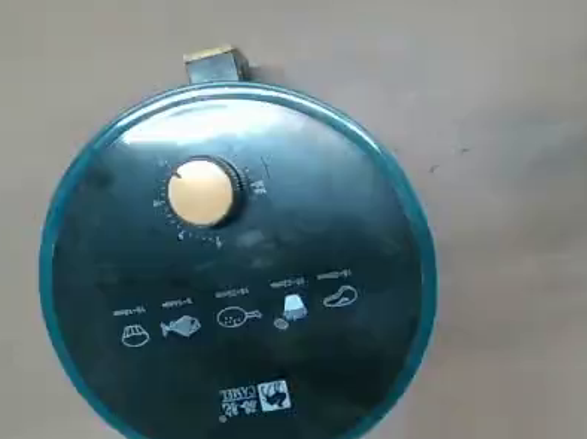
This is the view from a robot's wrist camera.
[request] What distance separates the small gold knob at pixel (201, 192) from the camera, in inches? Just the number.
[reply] 10.8
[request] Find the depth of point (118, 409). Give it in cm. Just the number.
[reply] 31.0
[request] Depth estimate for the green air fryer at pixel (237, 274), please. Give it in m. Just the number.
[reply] 0.297
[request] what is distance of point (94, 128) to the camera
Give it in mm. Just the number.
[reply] 564
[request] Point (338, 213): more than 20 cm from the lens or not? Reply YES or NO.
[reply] YES.
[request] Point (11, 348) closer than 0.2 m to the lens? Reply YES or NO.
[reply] NO.
